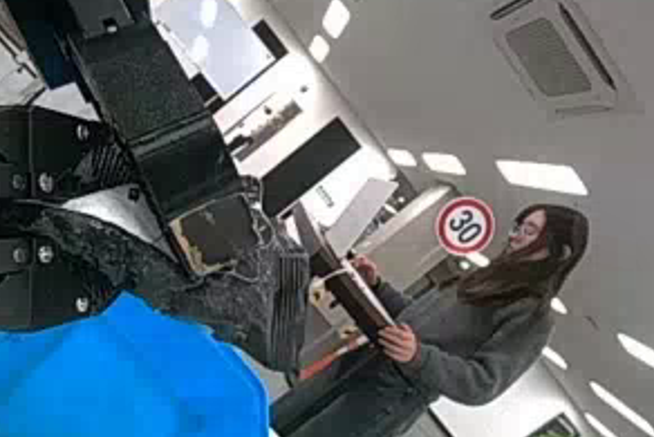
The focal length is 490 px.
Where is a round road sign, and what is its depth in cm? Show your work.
Location: (464, 225)
Endpoints: (437, 226), (493, 226)
Apparent size = 493 − 437 = 56 px
Physical size ≈ 42.0 cm
Depth = focal length × physical size ÷ apparent size = 490 × 42.0 ÷ 56 = 367.5 cm
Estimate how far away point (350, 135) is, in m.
7.358
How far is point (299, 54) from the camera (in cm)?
722.9
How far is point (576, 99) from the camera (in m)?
3.139
